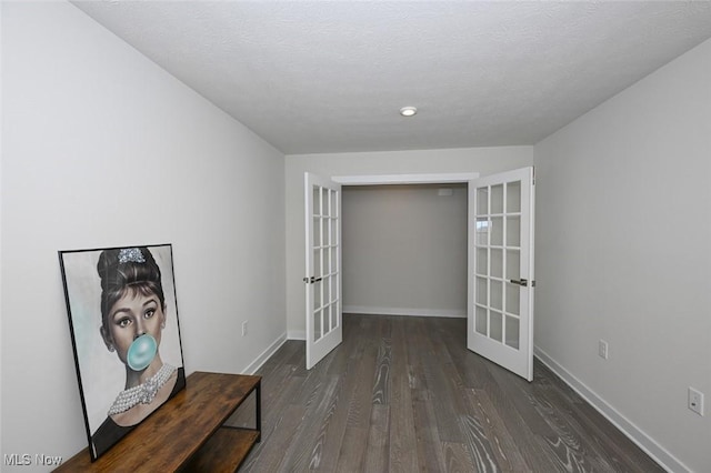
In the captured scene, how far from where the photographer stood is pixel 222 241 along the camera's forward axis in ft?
8.13

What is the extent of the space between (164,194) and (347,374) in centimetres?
216

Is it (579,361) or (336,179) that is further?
(336,179)

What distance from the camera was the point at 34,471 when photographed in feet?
3.87

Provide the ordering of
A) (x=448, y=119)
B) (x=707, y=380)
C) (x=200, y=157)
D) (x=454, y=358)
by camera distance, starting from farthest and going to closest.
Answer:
(x=454, y=358) > (x=448, y=119) > (x=200, y=157) > (x=707, y=380)

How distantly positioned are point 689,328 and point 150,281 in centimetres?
297

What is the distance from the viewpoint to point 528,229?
2791 millimetres

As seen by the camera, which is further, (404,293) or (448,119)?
(404,293)

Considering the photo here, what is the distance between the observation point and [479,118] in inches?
104

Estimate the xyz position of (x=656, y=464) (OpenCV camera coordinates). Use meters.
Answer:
(1.77, 1.35, 1.79)

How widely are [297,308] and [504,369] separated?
2410mm

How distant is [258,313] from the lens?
3074 mm

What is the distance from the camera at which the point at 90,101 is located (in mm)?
1402

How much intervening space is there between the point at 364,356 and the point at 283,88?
2681mm

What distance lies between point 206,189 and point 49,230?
1.11m

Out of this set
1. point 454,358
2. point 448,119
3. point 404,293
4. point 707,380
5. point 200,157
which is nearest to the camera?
point 707,380

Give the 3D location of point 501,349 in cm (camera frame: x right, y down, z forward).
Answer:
(147, 113, 305)

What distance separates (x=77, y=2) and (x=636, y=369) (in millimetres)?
3661

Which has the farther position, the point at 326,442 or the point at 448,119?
the point at 448,119

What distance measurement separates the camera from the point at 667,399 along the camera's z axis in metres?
1.78

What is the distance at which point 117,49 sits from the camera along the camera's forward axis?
1538mm

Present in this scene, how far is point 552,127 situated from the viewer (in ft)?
9.37

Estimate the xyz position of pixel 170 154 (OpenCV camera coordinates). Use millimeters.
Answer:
(-1172, -517, 1923)
